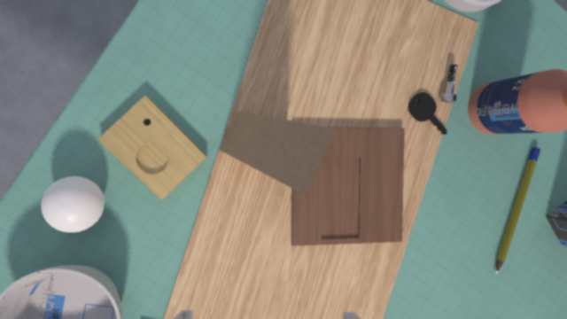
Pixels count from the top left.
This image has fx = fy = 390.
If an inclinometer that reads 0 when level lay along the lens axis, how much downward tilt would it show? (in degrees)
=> 80
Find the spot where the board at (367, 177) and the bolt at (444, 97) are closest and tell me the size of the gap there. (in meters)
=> 0.05
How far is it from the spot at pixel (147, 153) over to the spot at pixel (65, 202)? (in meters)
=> 0.08
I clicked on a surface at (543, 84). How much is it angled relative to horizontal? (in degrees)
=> 58
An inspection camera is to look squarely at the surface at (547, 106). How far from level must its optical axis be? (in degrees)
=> 32
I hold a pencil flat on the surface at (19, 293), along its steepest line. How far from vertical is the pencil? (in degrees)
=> 14
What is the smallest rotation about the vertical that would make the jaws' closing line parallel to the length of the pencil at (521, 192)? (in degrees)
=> 73
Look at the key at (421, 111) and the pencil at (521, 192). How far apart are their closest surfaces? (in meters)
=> 0.10
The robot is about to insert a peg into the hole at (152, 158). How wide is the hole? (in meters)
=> 0.03
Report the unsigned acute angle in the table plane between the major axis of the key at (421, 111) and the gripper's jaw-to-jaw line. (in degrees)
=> 44
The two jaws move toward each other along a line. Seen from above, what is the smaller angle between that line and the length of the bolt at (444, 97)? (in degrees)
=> 83
